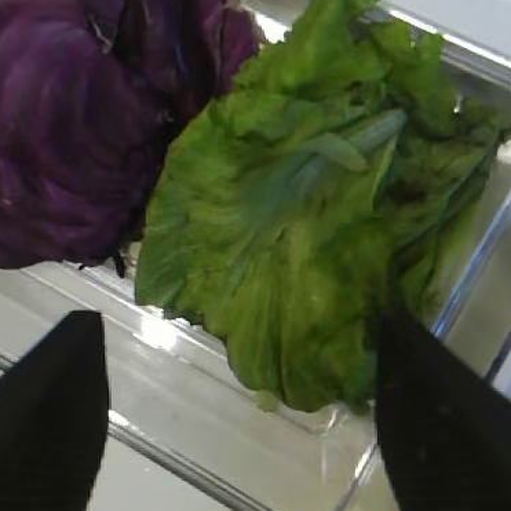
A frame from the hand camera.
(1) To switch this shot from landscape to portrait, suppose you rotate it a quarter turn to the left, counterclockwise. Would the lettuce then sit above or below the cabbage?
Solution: above
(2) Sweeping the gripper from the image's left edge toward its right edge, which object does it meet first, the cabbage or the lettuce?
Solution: the cabbage
